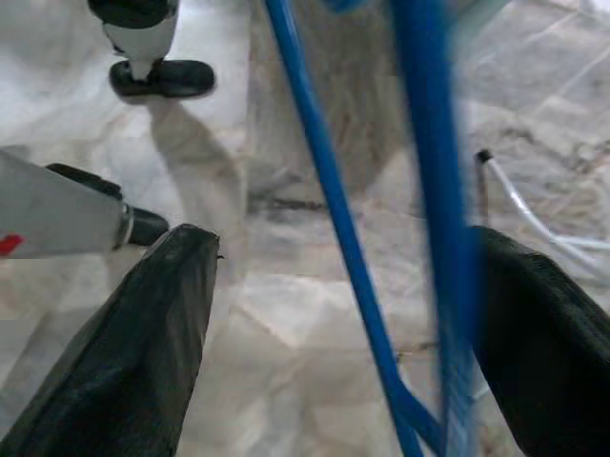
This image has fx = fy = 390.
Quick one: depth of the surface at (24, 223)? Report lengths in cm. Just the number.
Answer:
26.9
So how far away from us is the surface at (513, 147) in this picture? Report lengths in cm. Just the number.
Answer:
90.5
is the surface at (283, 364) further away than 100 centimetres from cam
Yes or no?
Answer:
No.
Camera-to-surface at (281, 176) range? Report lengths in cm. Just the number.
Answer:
76.7
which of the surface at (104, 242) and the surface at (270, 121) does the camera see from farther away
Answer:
surface at (270, 121)
